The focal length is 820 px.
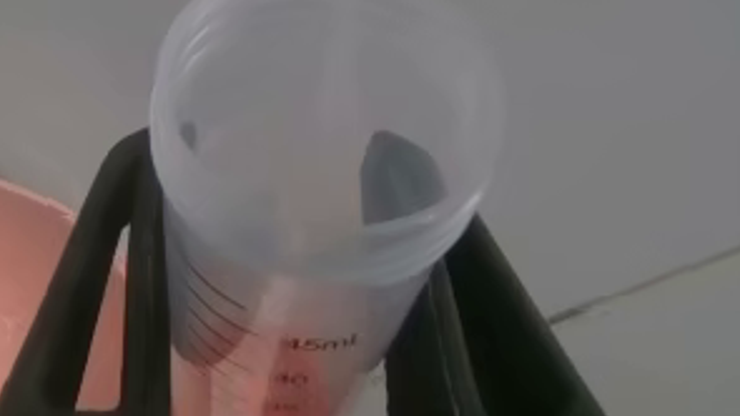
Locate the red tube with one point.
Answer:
[317,236]

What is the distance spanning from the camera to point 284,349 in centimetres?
10.2

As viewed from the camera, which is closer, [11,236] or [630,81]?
[11,236]

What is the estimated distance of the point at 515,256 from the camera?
1.257ft

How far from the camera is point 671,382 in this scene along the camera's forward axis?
43.0 centimetres

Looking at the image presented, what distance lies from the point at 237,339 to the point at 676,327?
34.2 centimetres

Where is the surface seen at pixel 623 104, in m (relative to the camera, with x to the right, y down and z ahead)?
(0.093, -0.040, 0.333)

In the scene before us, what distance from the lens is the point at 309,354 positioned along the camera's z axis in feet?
0.336

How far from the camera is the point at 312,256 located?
0.088 metres

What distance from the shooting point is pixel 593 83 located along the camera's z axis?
12.88 inches

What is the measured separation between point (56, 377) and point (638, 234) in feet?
1.072

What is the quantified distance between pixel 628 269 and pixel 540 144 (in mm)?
80

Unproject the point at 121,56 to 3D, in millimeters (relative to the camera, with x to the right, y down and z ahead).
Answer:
(-101, -62, 319)

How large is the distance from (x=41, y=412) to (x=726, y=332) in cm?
38.5

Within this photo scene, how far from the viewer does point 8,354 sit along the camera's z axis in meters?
0.295

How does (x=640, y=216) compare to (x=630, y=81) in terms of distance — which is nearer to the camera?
(x=630, y=81)

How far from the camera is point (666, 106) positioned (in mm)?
333

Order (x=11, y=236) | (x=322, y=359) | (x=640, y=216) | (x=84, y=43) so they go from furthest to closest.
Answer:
(x=640, y=216)
(x=84, y=43)
(x=11, y=236)
(x=322, y=359)
